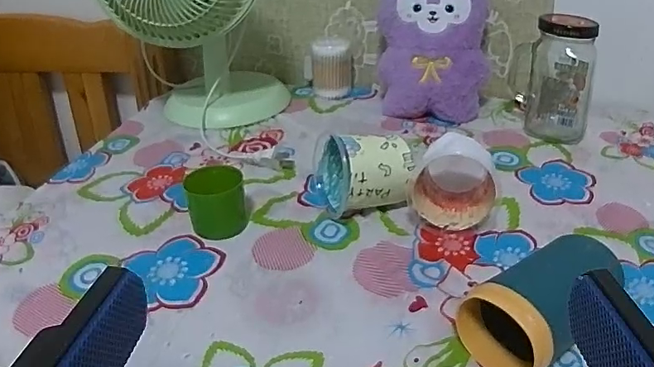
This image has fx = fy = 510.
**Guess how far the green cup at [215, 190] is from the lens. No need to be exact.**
approx. 44 cm

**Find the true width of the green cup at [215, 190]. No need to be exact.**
approx. 5 cm

